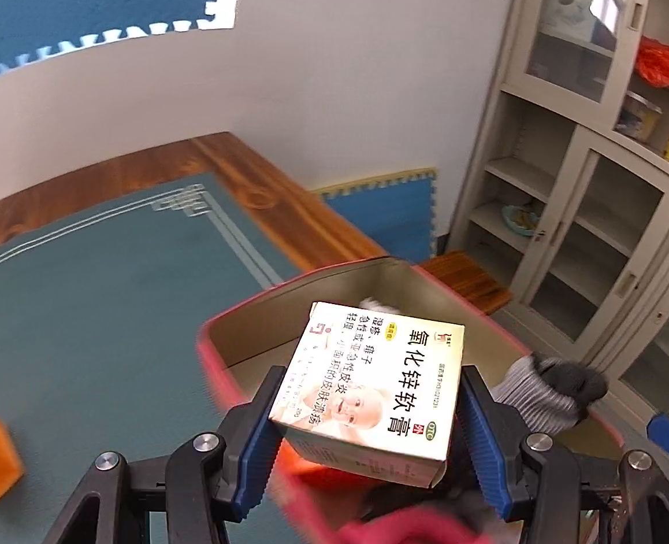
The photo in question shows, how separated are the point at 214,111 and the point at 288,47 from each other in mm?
204

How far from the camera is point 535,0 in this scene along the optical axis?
2.569 ft

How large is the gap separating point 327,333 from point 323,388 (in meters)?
0.02

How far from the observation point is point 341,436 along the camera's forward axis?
0.09 m

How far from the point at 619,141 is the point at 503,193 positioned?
0.72 meters

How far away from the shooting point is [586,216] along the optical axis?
1045mm

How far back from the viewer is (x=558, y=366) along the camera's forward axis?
168 millimetres

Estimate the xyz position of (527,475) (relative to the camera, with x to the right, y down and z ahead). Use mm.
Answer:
(43, 47, 63)

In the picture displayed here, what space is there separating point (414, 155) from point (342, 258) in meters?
0.81

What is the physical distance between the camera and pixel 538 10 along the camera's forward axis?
79.5 cm

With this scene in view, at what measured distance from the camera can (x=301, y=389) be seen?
0.10m

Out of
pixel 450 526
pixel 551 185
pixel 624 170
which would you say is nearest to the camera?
pixel 450 526

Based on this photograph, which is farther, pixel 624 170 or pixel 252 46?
pixel 624 170

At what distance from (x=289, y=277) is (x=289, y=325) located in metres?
0.08

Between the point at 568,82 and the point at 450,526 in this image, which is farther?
the point at 568,82

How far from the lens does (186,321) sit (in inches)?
11.23

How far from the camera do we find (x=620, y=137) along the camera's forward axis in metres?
0.76

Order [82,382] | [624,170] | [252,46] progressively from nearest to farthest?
[82,382] → [252,46] → [624,170]

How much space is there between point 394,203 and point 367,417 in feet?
3.41

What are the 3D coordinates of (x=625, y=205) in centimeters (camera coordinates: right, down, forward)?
(114.5, -27.8, 105.0)

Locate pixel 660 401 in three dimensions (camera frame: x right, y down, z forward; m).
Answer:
(1.327, 0.536, 0.926)

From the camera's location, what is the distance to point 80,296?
288 mm

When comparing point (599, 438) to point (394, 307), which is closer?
point (599, 438)
